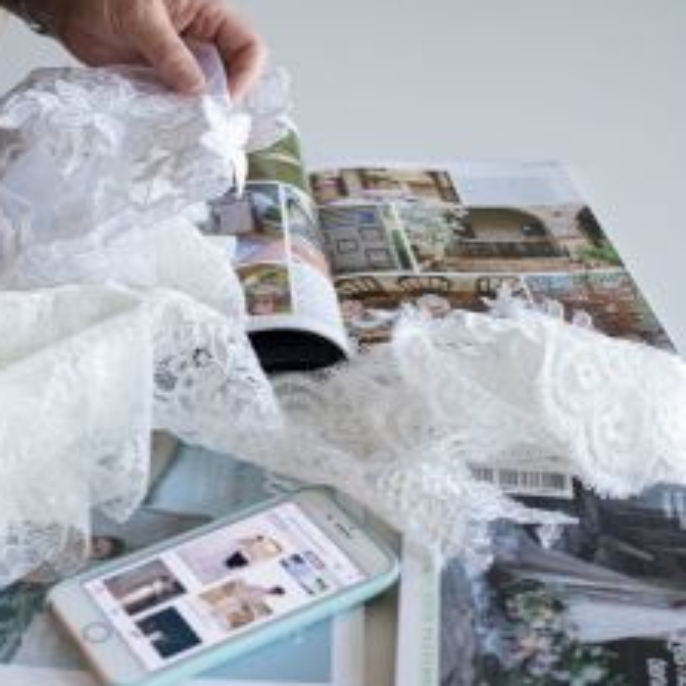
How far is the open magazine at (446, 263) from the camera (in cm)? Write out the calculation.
Opposite edges: (227, 207), (671, 348)
Actual span ≈ 29.6 cm
Span in pixels = √((671 − 227)² + (348 − 207)²) = 466 px
Focal length ≈ 1440 px
Depth = focal length × actual span / span in pixels = 1440 × 29.6 / 466 = 91.5 cm
